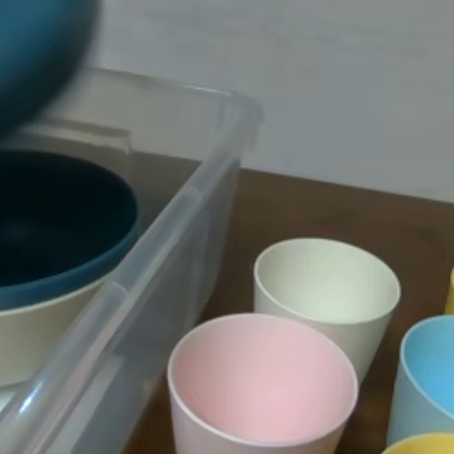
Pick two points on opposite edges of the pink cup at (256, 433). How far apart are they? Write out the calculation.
Real span ≈ 6.4 cm
Endpoints: (174, 433), (341, 433)
Span in the image = 341 − 174 = 167 px
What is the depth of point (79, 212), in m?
0.385
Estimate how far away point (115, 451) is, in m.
0.285
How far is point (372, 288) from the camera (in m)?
0.331
